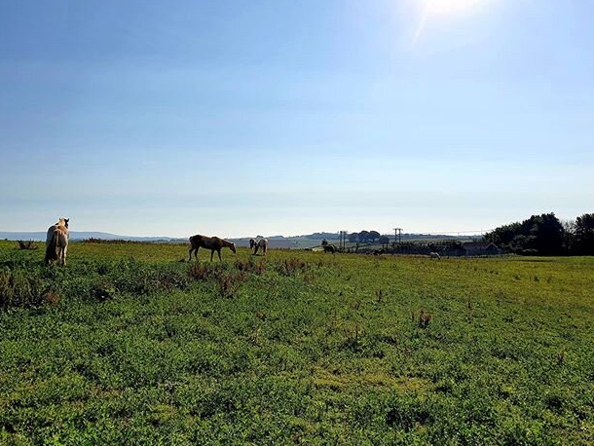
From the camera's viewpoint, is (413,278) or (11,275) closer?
(11,275)

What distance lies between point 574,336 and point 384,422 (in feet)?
40.9

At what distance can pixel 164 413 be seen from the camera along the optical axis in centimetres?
874

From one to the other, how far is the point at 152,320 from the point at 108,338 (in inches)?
82.6

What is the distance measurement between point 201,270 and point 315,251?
25.7m

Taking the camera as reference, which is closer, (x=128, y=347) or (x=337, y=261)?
(x=128, y=347)

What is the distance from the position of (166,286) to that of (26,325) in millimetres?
5793

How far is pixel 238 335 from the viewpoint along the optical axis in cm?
1414

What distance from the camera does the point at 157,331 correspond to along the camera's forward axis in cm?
1362

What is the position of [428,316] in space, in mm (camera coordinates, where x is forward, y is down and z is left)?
(17428, 3622, -5074)

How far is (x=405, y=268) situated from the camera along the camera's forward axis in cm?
3229

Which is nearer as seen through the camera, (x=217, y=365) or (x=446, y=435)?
(x=446, y=435)

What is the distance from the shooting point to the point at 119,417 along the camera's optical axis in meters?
8.42

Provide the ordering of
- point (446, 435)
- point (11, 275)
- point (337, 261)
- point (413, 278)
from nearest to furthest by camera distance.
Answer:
point (446, 435) → point (11, 275) → point (413, 278) → point (337, 261)

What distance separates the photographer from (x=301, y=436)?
835 centimetres

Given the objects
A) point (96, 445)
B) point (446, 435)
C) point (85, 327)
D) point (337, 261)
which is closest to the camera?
point (96, 445)

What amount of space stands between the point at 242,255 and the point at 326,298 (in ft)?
43.2

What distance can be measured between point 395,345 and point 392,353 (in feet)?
3.32

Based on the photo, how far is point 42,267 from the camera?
18.3 metres

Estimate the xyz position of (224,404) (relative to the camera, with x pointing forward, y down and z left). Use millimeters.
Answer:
(9304, 3714, 1480)

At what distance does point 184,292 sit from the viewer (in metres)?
18.0

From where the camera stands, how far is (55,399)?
8.78m

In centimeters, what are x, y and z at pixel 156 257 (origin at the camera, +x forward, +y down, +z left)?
(2773, 212, 855)
